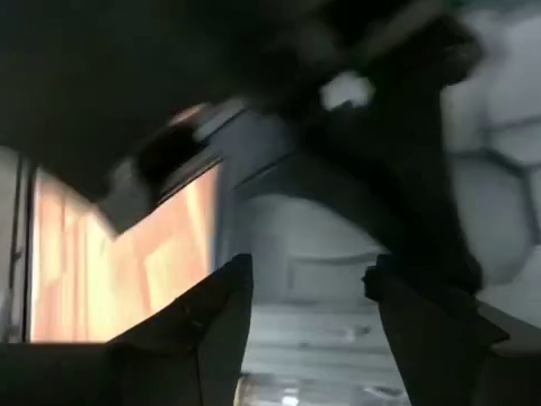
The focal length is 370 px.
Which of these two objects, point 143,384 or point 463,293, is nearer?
point 143,384

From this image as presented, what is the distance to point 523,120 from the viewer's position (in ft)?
0.394

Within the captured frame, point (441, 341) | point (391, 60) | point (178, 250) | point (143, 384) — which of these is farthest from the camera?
point (178, 250)

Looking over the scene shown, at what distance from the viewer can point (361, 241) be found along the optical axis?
146 mm

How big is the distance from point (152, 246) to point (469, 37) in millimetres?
198

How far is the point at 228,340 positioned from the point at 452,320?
4.4 cm

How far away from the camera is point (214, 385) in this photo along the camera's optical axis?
6.7 centimetres

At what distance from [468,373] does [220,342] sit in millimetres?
44

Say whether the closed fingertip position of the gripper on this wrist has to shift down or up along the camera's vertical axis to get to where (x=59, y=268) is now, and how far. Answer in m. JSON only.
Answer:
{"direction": "down", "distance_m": 0.033}

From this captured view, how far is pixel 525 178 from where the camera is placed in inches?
4.55

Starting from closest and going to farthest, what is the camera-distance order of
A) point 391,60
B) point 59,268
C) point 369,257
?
1. point 391,60
2. point 369,257
3. point 59,268

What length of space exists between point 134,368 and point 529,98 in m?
0.141

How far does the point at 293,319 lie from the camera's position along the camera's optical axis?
0.155 m

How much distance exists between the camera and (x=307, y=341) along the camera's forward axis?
149 millimetres

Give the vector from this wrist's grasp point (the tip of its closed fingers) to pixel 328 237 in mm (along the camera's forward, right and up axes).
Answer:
(46, 12, 5)

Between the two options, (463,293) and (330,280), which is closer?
(463,293)

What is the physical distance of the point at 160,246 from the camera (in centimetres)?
22.5

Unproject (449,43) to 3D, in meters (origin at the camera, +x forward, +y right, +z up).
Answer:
(0.089, 0.044, 0.039)

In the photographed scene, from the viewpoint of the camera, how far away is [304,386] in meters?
0.149

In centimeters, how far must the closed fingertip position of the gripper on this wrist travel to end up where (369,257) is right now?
4.2

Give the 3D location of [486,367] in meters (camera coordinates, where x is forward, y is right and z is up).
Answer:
(0.057, 0.035, -0.026)

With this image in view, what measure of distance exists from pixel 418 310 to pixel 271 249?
0.097m

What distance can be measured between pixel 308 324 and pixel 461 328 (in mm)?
93

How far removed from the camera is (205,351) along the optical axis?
60mm

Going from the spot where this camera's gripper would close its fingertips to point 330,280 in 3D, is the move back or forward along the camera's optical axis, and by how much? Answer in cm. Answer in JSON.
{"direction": "forward", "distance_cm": 4.1}

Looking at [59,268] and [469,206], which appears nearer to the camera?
[469,206]

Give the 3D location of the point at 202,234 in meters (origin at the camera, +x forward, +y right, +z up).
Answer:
(0.206, -0.038, -0.017)
